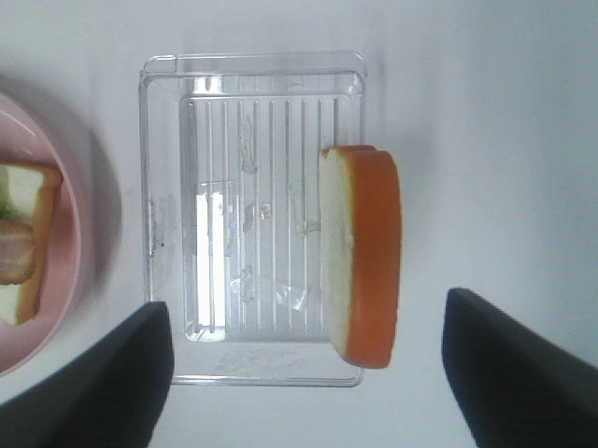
From the viewpoint of this photo, the plate at 25,142 is 12.7 in away.
The lateral correction needed for the plate at 25,142 is to the left.
